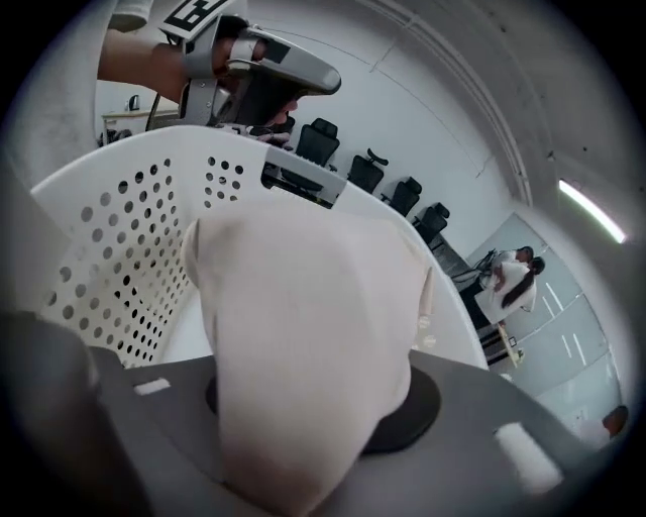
Quick one: depth of point (371,149)?
(A) 2.8 m (B) 1.8 m
B

At what distance from the camera does point (399,192) appear?
(A) 2.1 m (B) 3.2 m
A

the depth at point (445,176)?
(A) 0.9 m (B) 1.9 m (C) 4.0 m (D) 0.4 m
B

please estimate depth for point (430,201)
(A) 2.2 m (B) 4.7 m
A

Of point (401,181) and point (367,134), which is a longer way from the camera?
(A) point (401,181) (B) point (367,134)
A

Estimate how far point (401,181) lies from point (445,176) in the physical scene.
(A) 0.8 m (B) 0.2 m (C) 0.4 m
A

